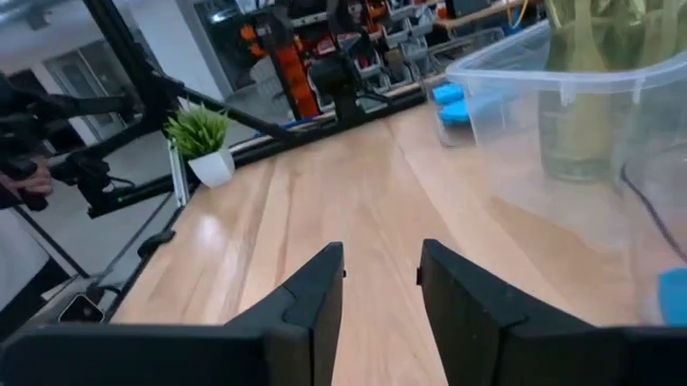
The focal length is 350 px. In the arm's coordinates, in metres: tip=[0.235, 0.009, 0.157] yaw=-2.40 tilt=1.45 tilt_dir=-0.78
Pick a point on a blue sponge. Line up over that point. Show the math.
Blue sponge: at (673, 278)
Where the gripper would land: below the picture
Error right in the picture ≈ 0.155 m
Error up in the picture ≈ 0.075 m
Picture right, in the arm's axes = (cos(yaw), sin(yaw)) = (cos(-2.40), sin(-2.40)) = (-0.737, -0.675)
Picture up, in the arm's axes = (-sin(yaw), cos(yaw)) = (0.675, -0.737)
Move = error right × picture right + error up × picture up = 0.155 × (-0.737, -0.675) + 0.075 × (0.675, -0.737) = (-0.064, -0.160) m
Target = tip + move = (0.235, 0.009) + (-0.064, -0.160) = (0.171, -0.151) m
Length of the move = √((-0.064)² + (-0.160)²) = 0.172 m
Already lined up (within 0.02 m)? 0.172 ≥ 0.02, so no
